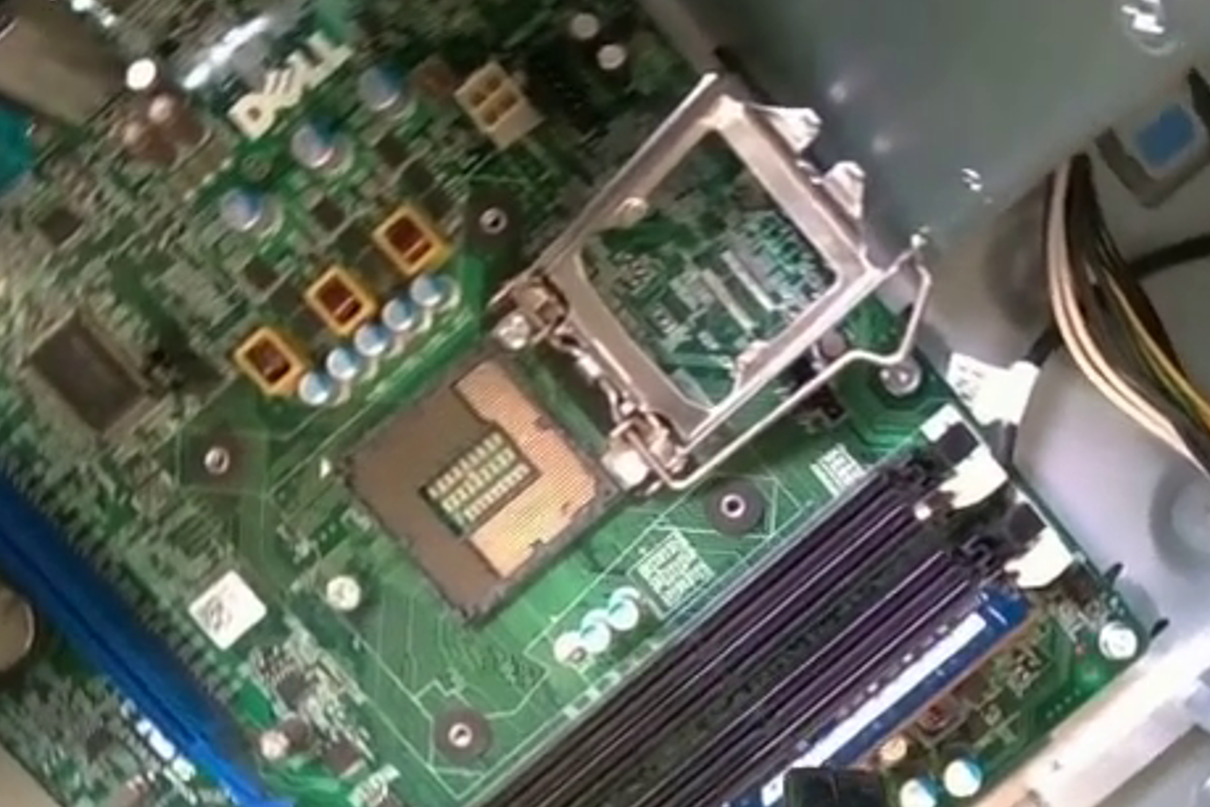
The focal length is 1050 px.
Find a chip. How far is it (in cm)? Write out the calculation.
Pixel: (77, 359)
Edges: (50, 335), (130, 415)
Span in pixels = √((130 - 50)² + (415 - 335)²) = 113 px
True span ≈ 2.2 cm
Distance from the camera = focal length · true span / span in pixels = 1050 · 2.2 / 113 = 20.4 cm
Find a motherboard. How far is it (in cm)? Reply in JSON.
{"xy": [446, 478], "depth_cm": 21.3}
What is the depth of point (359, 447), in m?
0.209
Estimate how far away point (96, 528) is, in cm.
21.3
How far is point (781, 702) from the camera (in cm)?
21.4
